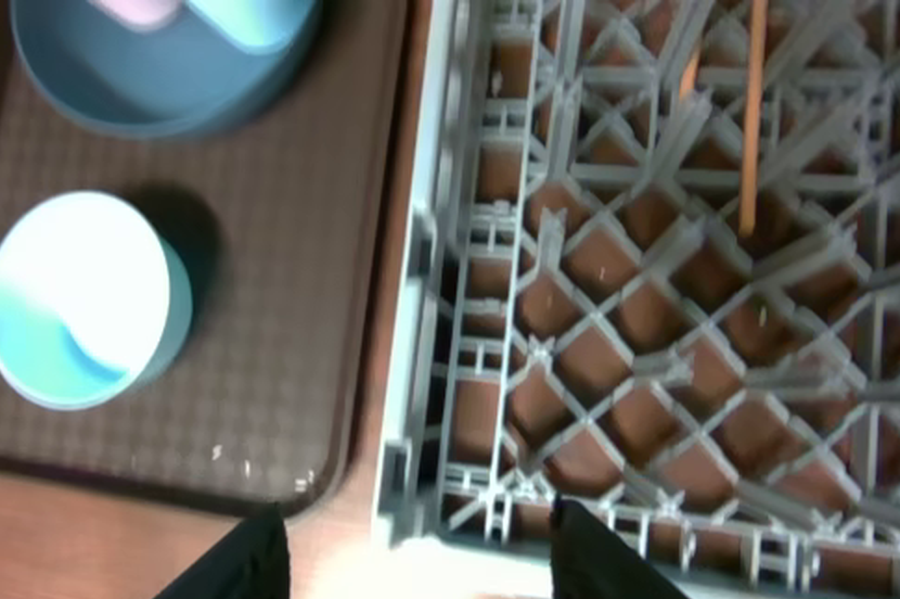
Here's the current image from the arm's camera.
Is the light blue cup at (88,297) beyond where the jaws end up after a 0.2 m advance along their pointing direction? yes
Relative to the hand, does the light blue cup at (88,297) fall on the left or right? left
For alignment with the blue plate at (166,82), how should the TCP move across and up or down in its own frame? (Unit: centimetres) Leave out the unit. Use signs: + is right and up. [-15.9, 5.7]
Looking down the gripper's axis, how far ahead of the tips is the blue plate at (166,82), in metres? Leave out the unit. 0.348
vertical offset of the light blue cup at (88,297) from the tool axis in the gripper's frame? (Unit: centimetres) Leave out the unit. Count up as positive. -6.7
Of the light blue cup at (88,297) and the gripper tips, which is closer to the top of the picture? the light blue cup at (88,297)
